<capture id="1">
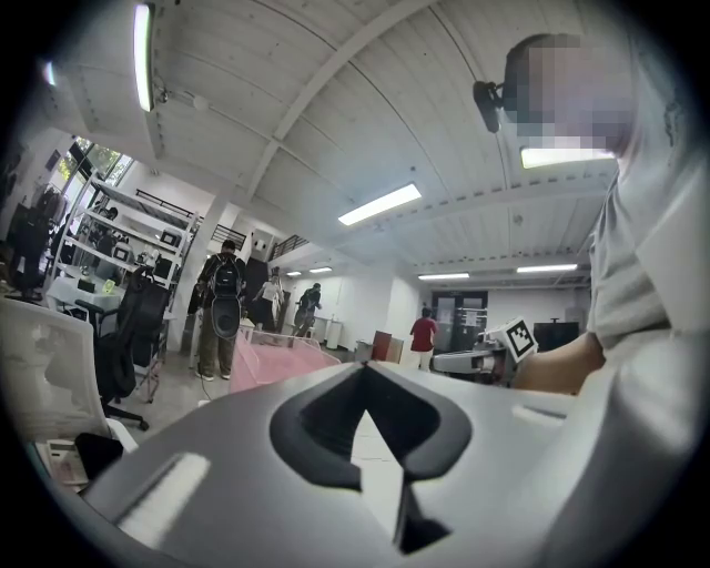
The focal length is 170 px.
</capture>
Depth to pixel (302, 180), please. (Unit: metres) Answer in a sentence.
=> The z-distance from the camera to pixel (302, 180) is 2.16 m.
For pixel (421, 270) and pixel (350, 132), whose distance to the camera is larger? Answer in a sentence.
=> Between pixel (421, 270) and pixel (350, 132), the greater distance from the camera belongs to pixel (421, 270).
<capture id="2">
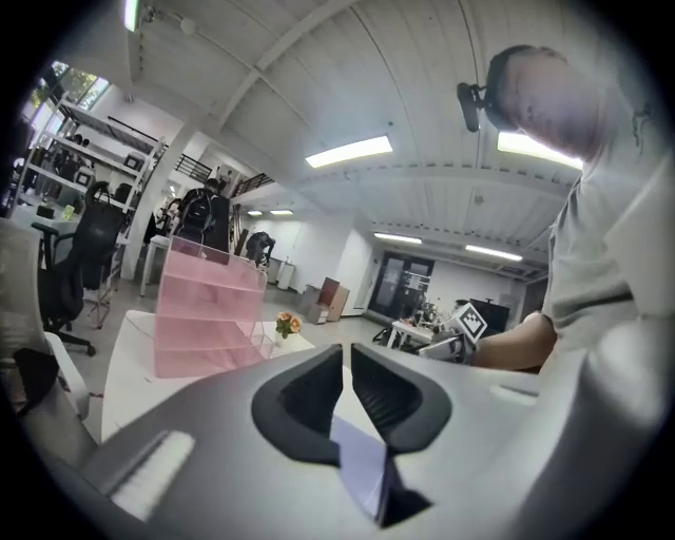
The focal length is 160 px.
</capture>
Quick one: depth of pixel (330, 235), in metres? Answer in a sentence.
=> Seen from the camera, pixel (330, 235) lies at a depth of 4.12 m.
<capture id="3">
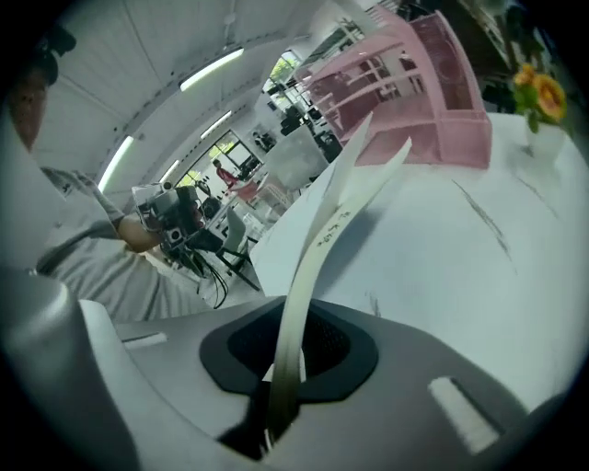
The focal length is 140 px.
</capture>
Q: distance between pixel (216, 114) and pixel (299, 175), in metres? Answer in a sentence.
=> Between pixel (216, 114) and pixel (299, 175), the distance is 4.21 m.
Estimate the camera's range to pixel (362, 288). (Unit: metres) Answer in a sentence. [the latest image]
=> The camera is separated from pixel (362, 288) by 0.16 m.
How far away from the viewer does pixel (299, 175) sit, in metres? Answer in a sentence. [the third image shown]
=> The z-distance from the camera to pixel (299, 175) is 1.02 m.
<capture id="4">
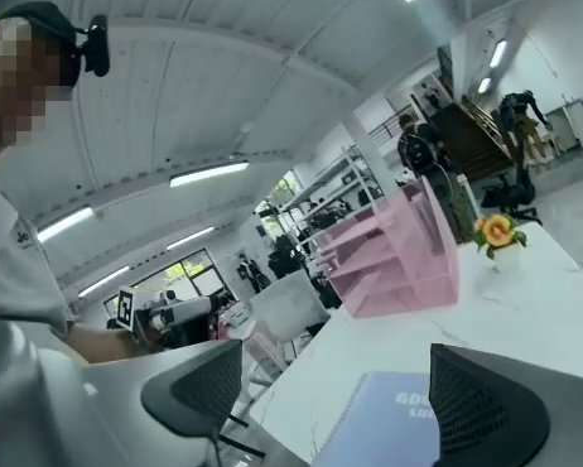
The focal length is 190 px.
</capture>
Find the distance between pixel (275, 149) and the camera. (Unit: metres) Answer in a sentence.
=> In camera coordinates, pixel (275, 149) has a depth of 3.77 m.
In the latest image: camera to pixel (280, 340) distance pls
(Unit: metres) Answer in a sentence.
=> Measured from the camera, pixel (280, 340) is 1.17 m away.
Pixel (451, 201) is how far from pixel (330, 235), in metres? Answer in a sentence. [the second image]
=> A string stretched from pixel (330, 235) to pixel (451, 201) would measure 2.85 m.
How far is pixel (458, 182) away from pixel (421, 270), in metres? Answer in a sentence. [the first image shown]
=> The distance from pixel (458, 182) to pixel (421, 270) is 2.82 m.
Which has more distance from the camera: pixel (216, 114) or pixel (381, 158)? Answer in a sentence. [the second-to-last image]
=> Of pixel (381, 158) and pixel (216, 114), the one with the larger depth is pixel (216, 114).
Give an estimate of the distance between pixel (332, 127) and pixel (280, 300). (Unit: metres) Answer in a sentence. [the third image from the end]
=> Pixel (332, 127) and pixel (280, 300) are 3.73 m apart.
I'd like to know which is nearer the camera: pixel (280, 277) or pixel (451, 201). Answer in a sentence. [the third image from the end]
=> From the camera's viewpoint, the closer of pixel (280, 277) and pixel (451, 201) is pixel (451, 201).
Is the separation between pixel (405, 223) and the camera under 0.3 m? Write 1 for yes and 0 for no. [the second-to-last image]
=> 1
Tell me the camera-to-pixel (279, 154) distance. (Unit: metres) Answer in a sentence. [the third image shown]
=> Pixel (279, 154) appears at a camera distance of 0.98 m.
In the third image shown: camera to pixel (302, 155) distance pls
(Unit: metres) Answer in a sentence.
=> The camera is separated from pixel (302, 155) by 0.91 m.
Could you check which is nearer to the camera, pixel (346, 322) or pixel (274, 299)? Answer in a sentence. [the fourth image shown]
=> Of pixel (346, 322) and pixel (274, 299), the shallower in depth is pixel (346, 322).
